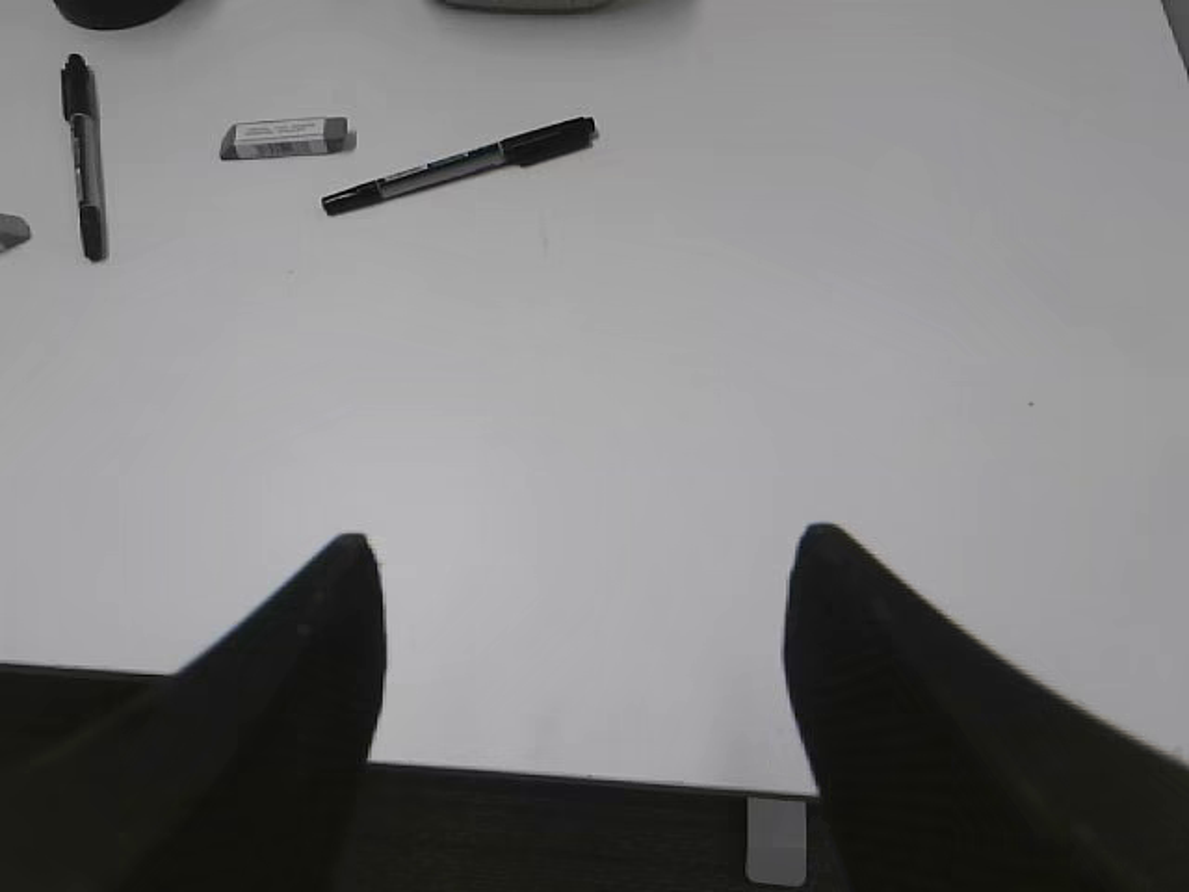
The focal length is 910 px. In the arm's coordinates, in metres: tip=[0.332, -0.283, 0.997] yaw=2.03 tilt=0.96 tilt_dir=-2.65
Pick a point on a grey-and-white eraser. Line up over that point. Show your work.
Grey-and-white eraser: pixel (303, 134)
Going straight down, the gripper lands at: (614, 813)
Offset right in the picture ≈ -0.142 m
Offset up in the picture ≈ 0.309 m
Picture right, in the arm's axes = (cos(yaw), sin(yaw)) = (cos(2.03), sin(2.03)) = (-0.443, 0.896)
Picture up, in the arm's axes = (-sin(yaw), cos(yaw)) = (-0.896, -0.443)
Move = offset right × picture right + offset up × picture up = -0.142 × (-0.443, 0.896) + 0.309 × (-0.896, -0.443) = (-0.214, -0.264) m
Goal = tip + move = (0.332, -0.283) + (-0.214, -0.264) = (0.118, -0.547) m
Distance to move = √((-0.214)² + (-0.264)²) = 0.340 m
Lined up to begin with (within 0.02 m)? 0.340 ≥ 0.02, so no
